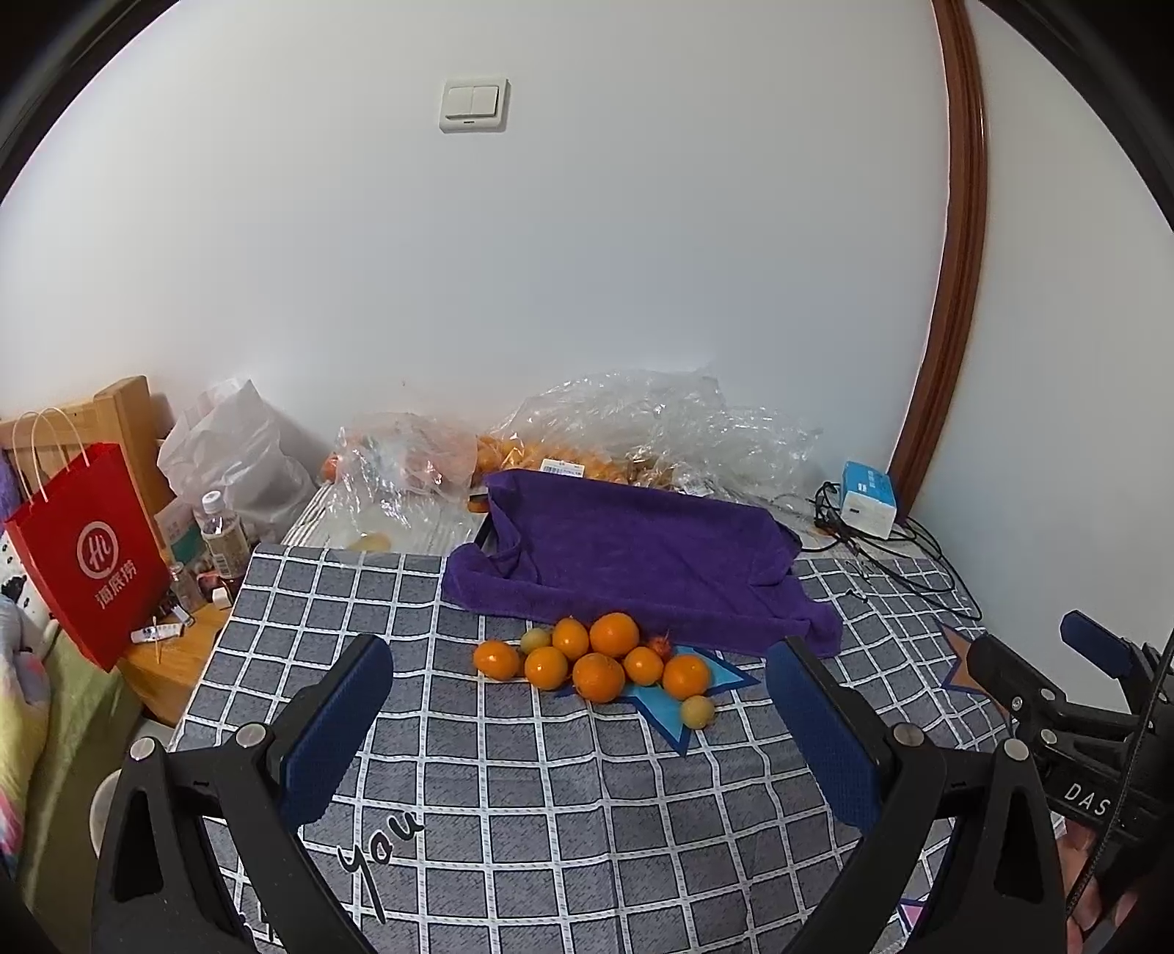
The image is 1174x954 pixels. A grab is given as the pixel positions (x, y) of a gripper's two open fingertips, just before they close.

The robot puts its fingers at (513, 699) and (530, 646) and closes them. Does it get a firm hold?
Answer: No

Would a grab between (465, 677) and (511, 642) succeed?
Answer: Yes

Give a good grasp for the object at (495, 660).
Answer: [[485, 700], [501, 630]]

